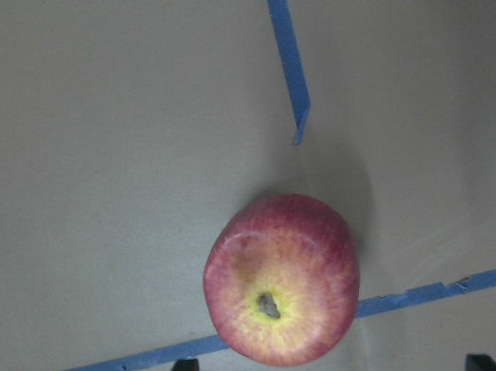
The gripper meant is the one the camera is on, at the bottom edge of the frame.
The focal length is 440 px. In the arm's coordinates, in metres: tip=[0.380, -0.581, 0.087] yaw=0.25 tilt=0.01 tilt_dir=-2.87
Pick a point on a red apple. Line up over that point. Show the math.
Red apple: at (281, 273)
Where the gripper would land: (325, 338)
Gap right in the picture ≈ -0.019 m
Gap up in the picture ≈ 0.028 m
Picture right, in the arm's axes = (cos(yaw), sin(yaw)) = (cos(0.25), sin(0.25)) = (0.969, 0.247)
Picture up, in the arm's axes = (-sin(yaw), cos(yaw)) = (-0.247, 0.969)
Move = gap right * picture right + gap up * picture up = -0.019 * (0.969, 0.247) + 0.028 * (-0.247, 0.969) = (-0.025, 0.022) m
New position = tip + move = (0.380, -0.581) + (-0.025, 0.022) = (0.355, -0.559) m
Distance to move = sqrt((-0.025)^2 + 0.022^2) = 0.033 m
Lined up already (within 0.02 m)? 0.033 >= 0.02, so no
